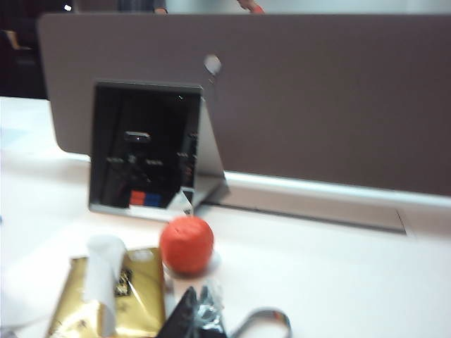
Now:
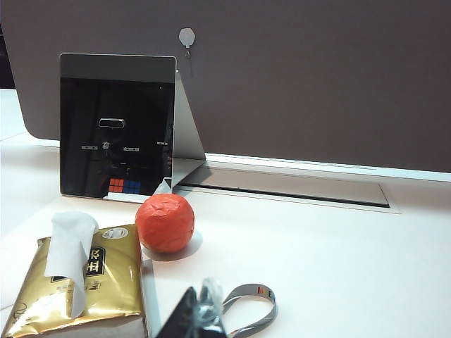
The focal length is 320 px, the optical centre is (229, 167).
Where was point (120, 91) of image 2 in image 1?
[148, 115]
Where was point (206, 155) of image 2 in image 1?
[226, 173]
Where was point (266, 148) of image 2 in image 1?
[283, 169]
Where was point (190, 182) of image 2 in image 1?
[210, 200]
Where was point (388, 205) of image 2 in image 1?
[405, 232]
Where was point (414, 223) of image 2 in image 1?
[431, 252]
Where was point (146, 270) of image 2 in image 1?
[168, 290]
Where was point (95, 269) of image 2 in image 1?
[124, 292]
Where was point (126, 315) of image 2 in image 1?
[151, 335]
